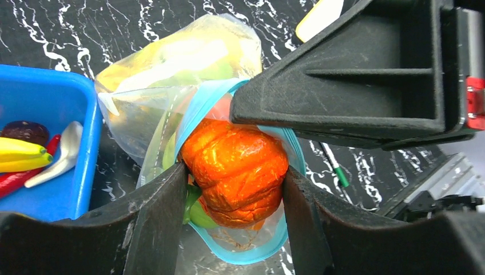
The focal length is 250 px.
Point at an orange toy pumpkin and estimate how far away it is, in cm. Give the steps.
Pixel: (234, 157)
Endpoints: (187, 166), (281, 184)
Span in pixels = √((281 − 187)² + (184 − 166)²) = 96 px
Physical span ≈ 4.8 cm
Distance = focal length × physical span ÷ span in pixels = 250 × 4.8 ÷ 96 = 12.5 cm
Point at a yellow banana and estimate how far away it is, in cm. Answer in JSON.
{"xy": [17, 150], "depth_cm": 28.0}
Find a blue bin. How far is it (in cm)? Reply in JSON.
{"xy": [47, 97], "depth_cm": 30.5}
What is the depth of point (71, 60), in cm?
42.4
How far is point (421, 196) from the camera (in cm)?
55.1
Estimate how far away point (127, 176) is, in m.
0.386
